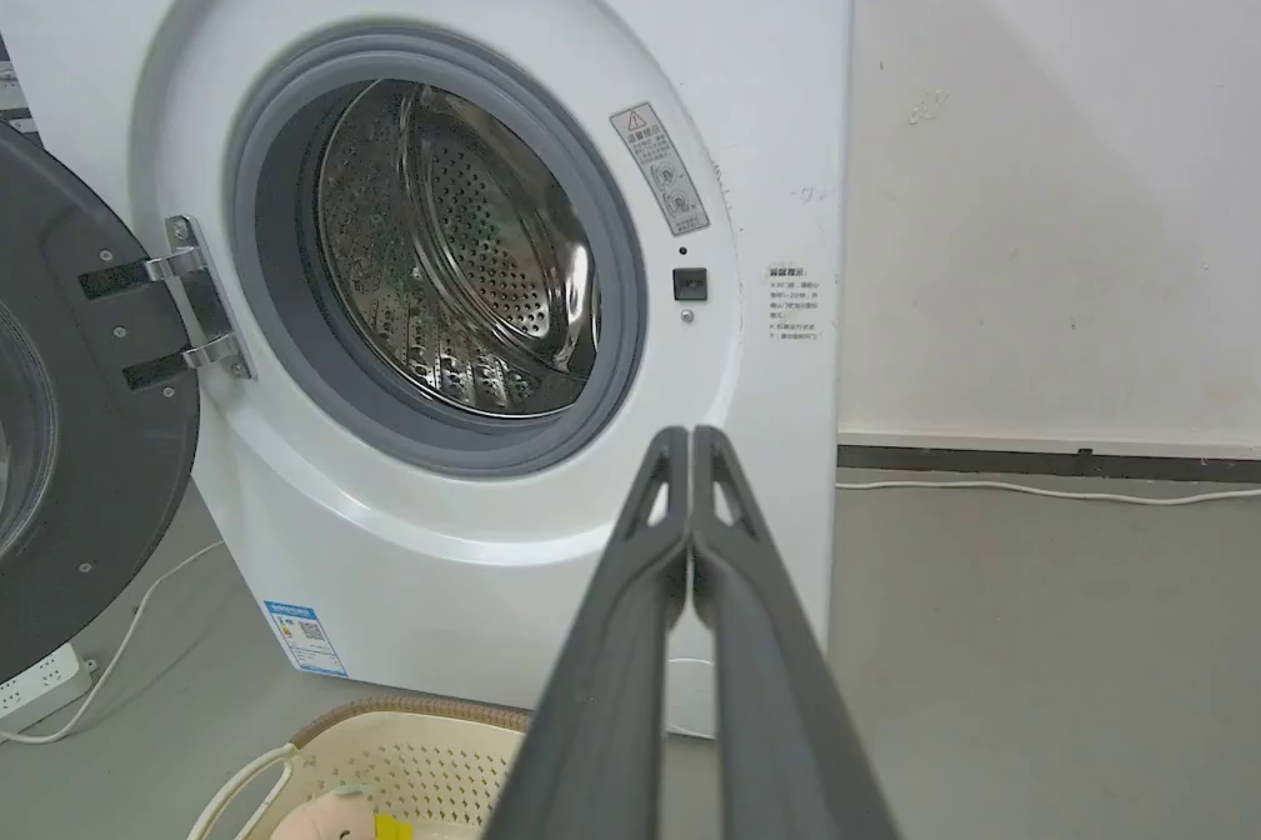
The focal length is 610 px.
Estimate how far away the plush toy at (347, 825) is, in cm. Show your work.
Real size ≈ 9.3 cm
Edge pixels: (276, 825), (409, 825)
Size in the image = 409 - 276 = 133 px
Depth = focal length · real size / size in the image = 610 · 9.3 / 133 = 42.7 cm
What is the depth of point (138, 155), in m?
0.44
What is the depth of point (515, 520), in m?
0.53
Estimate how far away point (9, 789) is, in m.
0.63
